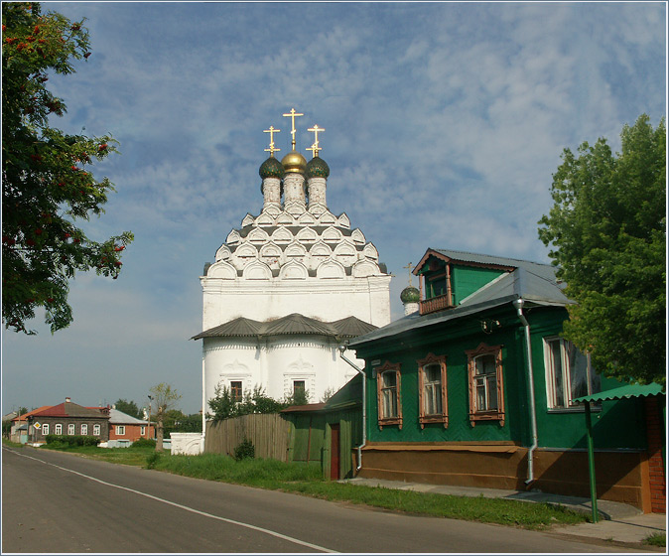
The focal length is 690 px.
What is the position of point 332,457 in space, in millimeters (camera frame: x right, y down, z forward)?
(-78, 5630, 21609)

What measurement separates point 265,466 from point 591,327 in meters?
14.1

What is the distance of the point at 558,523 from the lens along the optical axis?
10.7 meters

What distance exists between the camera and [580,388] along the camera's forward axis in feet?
45.8

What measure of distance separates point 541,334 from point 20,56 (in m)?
11.2

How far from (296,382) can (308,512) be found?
25.3 m

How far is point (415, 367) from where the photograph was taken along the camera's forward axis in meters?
18.8

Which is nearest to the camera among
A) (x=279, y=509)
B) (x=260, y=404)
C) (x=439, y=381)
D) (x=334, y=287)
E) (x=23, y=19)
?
(x=23, y=19)

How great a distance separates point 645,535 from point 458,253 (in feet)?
35.0

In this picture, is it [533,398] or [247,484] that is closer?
[533,398]

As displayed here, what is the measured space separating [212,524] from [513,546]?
14.9 ft

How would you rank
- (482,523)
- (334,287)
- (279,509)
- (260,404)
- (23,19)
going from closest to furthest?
(23,19)
(482,523)
(279,509)
(260,404)
(334,287)

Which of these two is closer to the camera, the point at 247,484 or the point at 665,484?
the point at 665,484

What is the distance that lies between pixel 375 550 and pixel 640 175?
20.0 feet

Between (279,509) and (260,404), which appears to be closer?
(279,509)

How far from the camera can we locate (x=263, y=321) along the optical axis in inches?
1658

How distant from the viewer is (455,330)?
56.3 feet

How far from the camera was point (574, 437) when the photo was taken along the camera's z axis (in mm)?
13727

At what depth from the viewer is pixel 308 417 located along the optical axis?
914 inches

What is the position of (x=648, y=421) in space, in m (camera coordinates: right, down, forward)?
(5.53, 2.53, 12.11)

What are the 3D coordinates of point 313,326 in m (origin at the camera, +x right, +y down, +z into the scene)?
(-1.19, 2.68, 38.28)

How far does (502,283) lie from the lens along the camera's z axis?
733 inches

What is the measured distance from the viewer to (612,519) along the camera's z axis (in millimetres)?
11109
